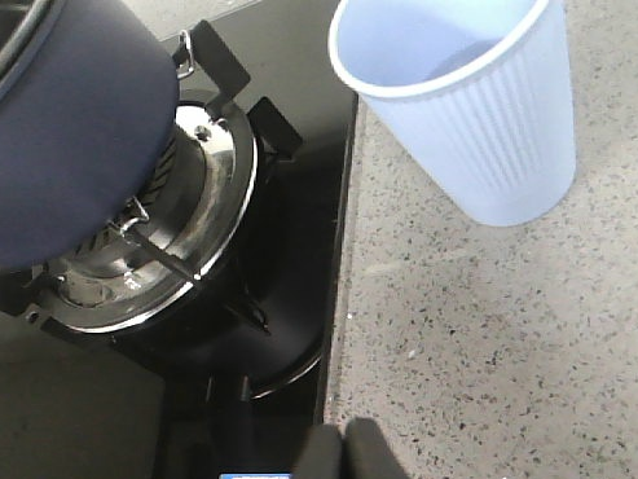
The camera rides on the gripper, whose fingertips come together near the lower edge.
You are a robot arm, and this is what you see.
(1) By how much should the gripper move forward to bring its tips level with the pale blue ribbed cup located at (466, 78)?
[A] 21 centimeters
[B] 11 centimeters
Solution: [B]
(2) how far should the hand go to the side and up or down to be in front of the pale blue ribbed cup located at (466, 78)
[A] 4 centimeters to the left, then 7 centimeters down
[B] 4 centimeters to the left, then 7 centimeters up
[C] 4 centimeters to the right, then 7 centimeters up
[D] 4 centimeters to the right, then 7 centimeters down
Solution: [C]
